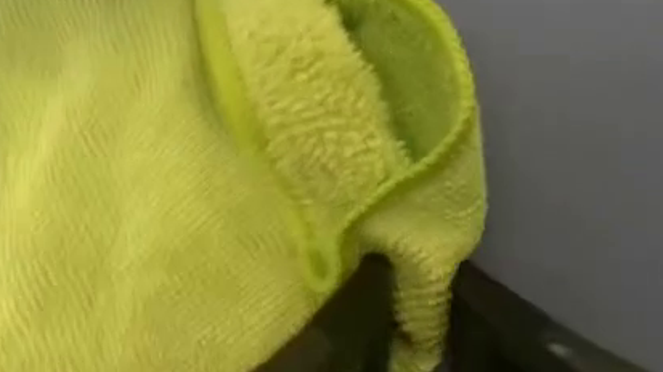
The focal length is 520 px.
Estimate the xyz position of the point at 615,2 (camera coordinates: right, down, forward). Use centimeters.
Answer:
(5.5, -3.5, 9.7)

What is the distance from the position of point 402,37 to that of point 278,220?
4.6cm

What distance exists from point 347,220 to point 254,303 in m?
0.025

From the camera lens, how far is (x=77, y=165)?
0.391 feet

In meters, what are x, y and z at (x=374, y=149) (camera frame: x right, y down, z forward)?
(0.009, -0.007, 0.106)

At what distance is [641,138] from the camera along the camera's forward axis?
3.62 inches

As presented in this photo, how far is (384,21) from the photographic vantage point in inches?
4.30

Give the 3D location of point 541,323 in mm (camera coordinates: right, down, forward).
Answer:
(30, 20, 73)

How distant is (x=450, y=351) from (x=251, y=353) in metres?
0.039

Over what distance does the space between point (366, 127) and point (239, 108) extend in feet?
0.091

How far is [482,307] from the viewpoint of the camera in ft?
0.263

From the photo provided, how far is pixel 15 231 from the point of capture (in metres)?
0.117

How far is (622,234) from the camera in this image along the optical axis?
90mm

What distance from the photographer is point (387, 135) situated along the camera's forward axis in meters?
0.107

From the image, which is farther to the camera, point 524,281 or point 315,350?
point 524,281

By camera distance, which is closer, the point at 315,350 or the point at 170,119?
the point at 315,350

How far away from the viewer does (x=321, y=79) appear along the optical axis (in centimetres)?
11.0

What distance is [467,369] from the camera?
84 millimetres

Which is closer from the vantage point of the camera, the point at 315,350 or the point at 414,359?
the point at 315,350

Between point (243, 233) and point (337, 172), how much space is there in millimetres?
24

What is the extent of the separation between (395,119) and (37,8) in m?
0.089
